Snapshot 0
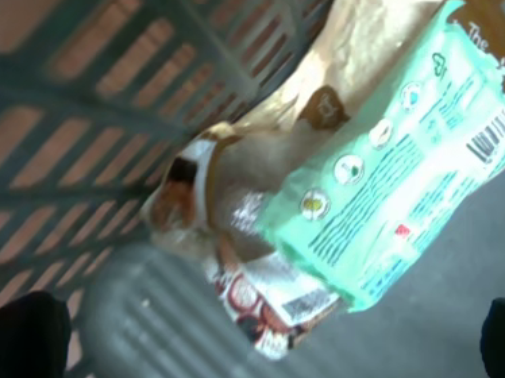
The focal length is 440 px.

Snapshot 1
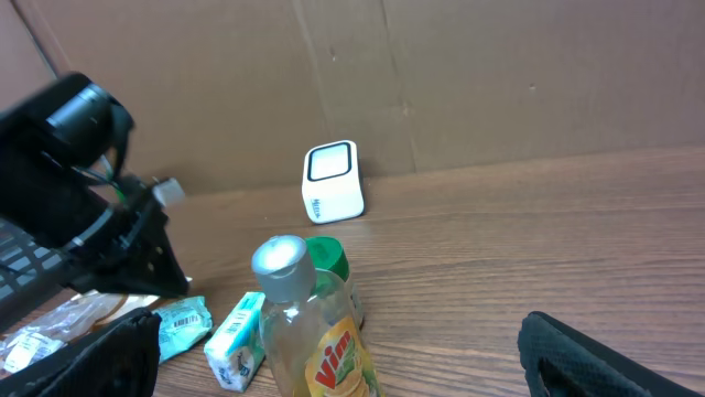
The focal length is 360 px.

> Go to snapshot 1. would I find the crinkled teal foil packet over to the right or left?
left
